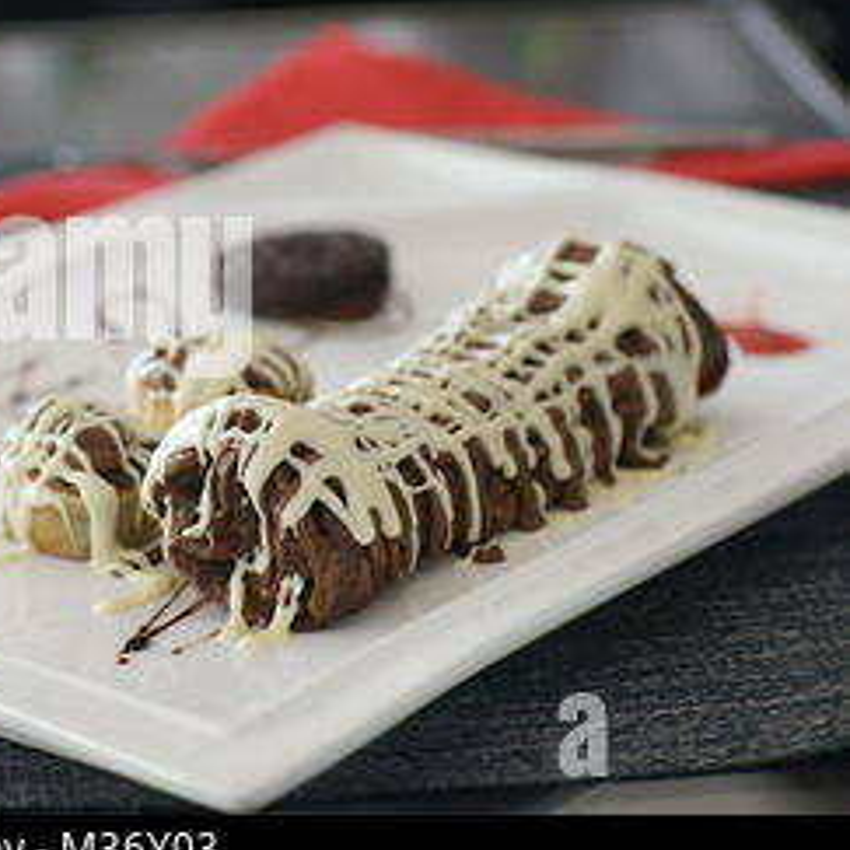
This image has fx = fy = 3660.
Estimate the camera's range to the red napkin at [362, 99].
Answer:
Approximately 109.8 cm.
Estimate the camera's range to the chocolate cake roll at [438, 438].
Answer:
Approximately 73.4 cm.
Estimate the camera's range to the point at [484, 557].
Answer:
Approximately 73.0 cm.
Estimate the camera's range to the point at [599, 494].
Answer:
Approximately 76.2 cm.
Estimate the camera's range to the point at [267, 627].
Answer:
Approximately 70.2 cm.
Estimate the camera's range to the point at [645, 386].
Answer:
Approximately 77.9 cm.
How far apart are the chocolate cake roll at [438, 438] and the red napkin at [362, 99] in real space, point to point?
Answer:
Approximately 37.6 cm.
